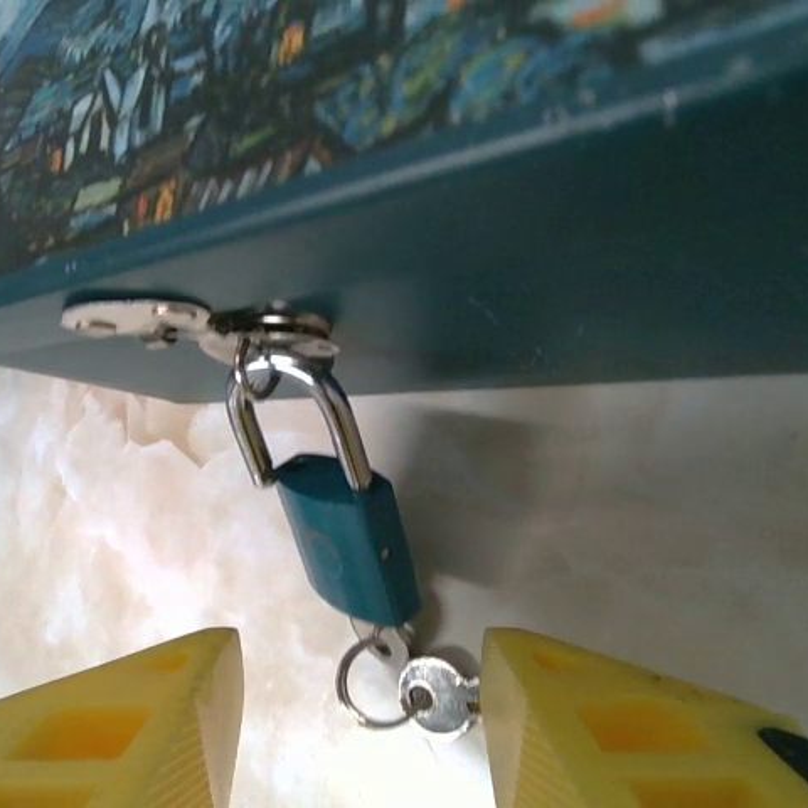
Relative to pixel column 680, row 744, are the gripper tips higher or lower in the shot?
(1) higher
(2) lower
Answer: 1
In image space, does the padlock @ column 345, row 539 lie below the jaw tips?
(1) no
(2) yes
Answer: 1
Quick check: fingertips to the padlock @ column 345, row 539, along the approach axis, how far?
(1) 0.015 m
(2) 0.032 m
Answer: 1
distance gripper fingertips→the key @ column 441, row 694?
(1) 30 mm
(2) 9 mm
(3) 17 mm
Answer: 1
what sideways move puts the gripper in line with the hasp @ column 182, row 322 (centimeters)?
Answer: 2.0 cm to the left.
